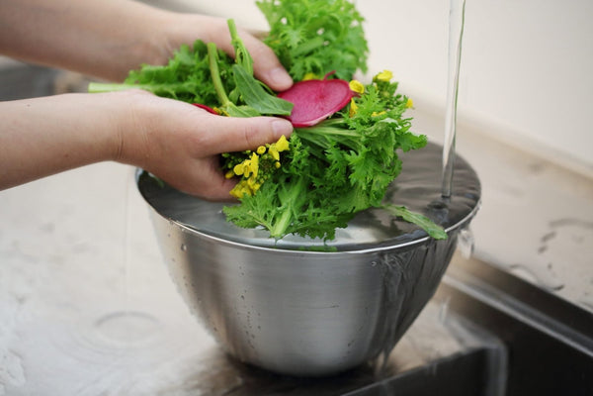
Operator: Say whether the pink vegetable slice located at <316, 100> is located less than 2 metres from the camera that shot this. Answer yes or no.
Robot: Yes
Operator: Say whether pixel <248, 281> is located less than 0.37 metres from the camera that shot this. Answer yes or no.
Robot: No
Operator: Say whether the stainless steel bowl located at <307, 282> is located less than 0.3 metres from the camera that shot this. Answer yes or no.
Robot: No
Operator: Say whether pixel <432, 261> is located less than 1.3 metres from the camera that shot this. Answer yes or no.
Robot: Yes
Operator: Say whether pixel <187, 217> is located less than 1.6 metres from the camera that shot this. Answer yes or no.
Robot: Yes
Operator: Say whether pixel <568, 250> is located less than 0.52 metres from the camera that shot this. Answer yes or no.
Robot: No
